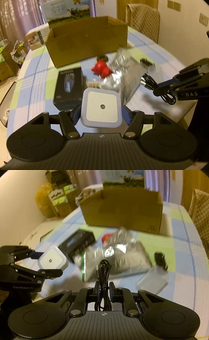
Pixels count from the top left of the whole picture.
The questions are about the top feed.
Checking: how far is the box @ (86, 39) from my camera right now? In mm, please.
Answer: Approx. 335 mm.
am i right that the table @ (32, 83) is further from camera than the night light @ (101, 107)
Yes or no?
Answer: Yes.
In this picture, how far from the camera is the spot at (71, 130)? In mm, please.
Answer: Approx. 64 mm.
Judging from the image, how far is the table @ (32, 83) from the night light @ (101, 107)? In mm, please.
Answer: Approx. 351 mm.
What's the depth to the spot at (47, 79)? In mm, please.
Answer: Approx. 343 mm.
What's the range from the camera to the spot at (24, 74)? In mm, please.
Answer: Approx. 376 mm.
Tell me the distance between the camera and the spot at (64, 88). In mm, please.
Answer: Approx. 247 mm.
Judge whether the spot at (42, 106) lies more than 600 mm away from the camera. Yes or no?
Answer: No.
